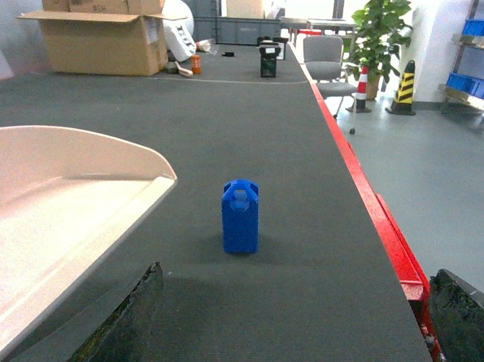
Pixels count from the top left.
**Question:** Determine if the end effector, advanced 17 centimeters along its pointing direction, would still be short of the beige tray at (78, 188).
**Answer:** Yep.

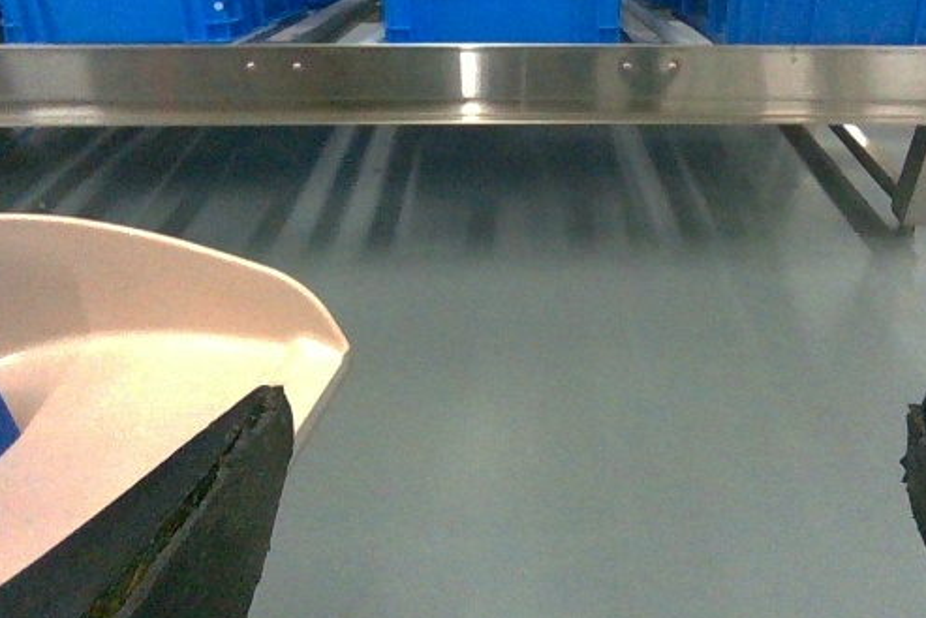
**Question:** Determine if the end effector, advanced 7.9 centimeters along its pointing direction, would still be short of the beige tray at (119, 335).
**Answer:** Yep.

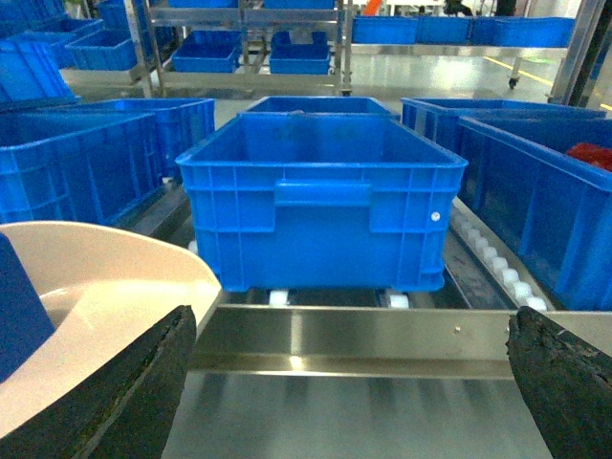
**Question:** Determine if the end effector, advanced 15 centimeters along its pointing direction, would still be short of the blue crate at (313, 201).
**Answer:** Yep.

